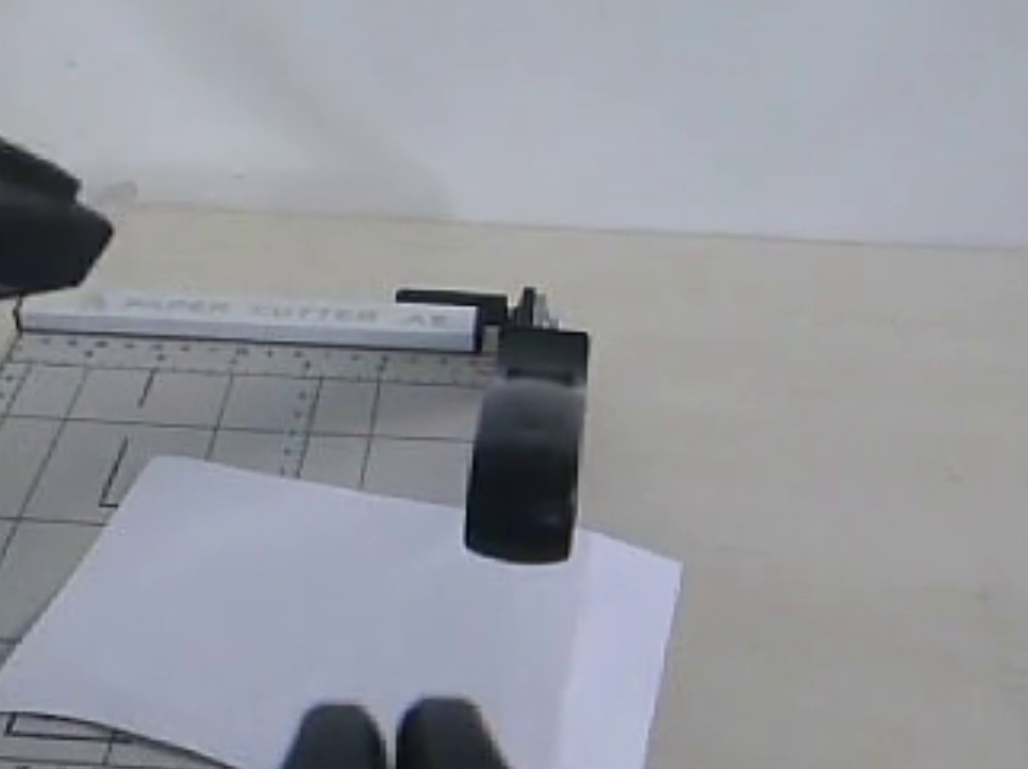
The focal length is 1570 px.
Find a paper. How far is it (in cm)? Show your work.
Pixel: (237, 601)
Opposite edges: (67, 586), (657, 698)
Size in pixels = √((657 − 67)² + (698 − 586)²) = 601 px
Physical size ≈ 17.0 cm
Depth = focal length × physical size ÷ size in pixels = 1570 × 17.0 ÷ 601 = 44.4 cm
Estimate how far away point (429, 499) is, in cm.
48.6
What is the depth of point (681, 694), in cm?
46.9
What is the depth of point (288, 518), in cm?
47.9
